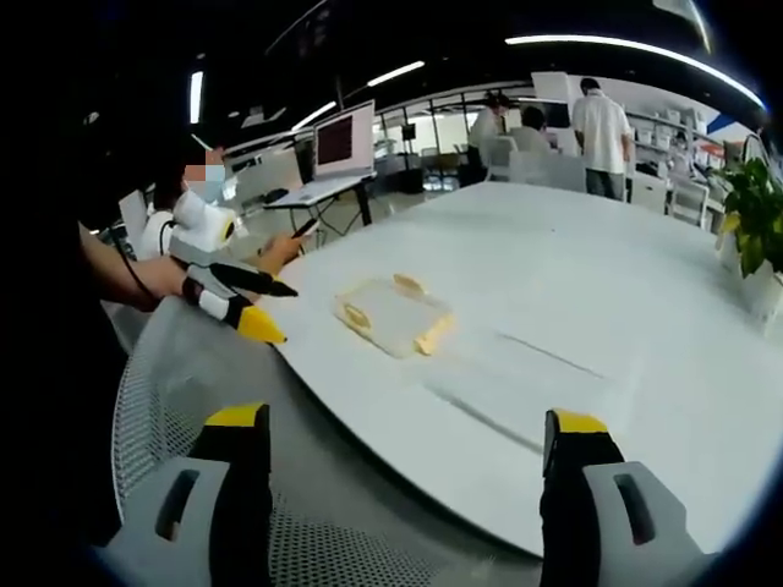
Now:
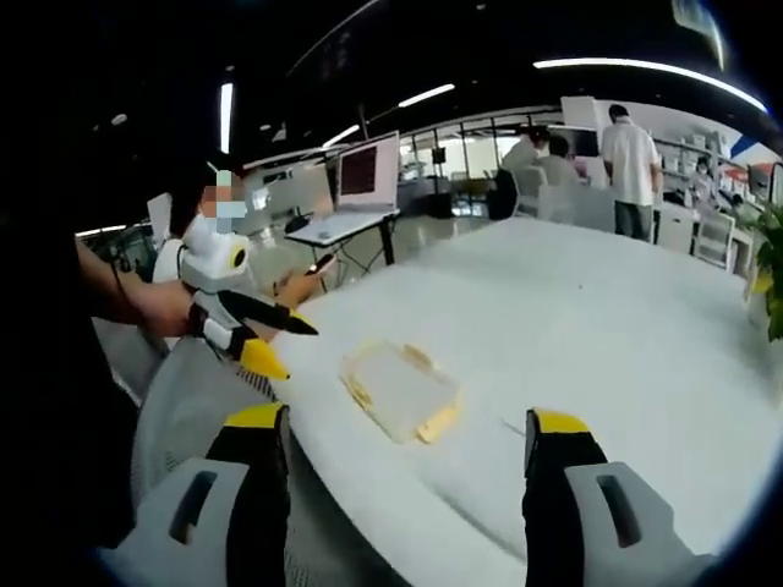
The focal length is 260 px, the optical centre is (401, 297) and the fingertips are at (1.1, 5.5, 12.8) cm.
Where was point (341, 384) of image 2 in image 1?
[335, 319]
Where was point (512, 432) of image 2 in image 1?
[509, 340]
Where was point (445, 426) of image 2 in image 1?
[442, 339]
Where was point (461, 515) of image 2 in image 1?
[469, 413]
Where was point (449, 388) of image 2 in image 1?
[441, 309]
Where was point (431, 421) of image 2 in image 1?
[429, 335]
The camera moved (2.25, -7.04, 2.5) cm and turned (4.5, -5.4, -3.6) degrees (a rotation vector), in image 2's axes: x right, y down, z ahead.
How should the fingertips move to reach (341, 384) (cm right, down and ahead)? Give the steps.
In image 1: (335, 319)
Lens distortion: too large to triangulate
Depth by eye ~ 35.9 cm
Right of the camera ~ -8.7 cm
Down from the camera ~ 12.8 cm
From the fingertips = (right, down, depth) - fingertips = (-8.7, 12.8, 35.9) - (1.1, 5.5, 12.8) = (-9.8, 7.3, 23.1) cm
Between the fingers? no
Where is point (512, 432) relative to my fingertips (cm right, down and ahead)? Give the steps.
In image 1: (509, 340)
Lens distortion: too large to triangulate
Depth by eye ~ 24.2 cm
Right of the camera ~ 12.3 cm
Down from the camera ~ 15.1 cm
From the fingertips = (right, down, depth) - fingertips = (12.3, 15.1, 24.2) - (1.1, 5.5, 12.8) = (11.2, 9.6, 11.4) cm
Between the fingers? no
